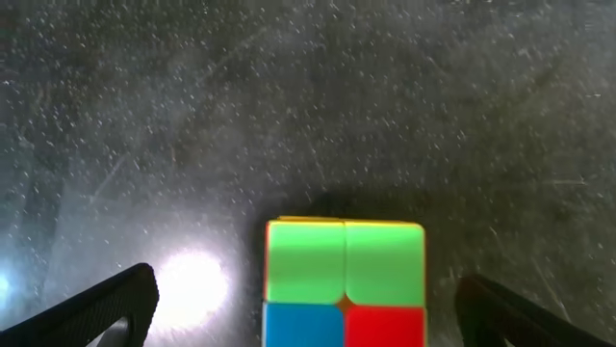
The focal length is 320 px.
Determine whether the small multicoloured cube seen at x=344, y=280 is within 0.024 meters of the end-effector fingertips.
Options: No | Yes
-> Yes
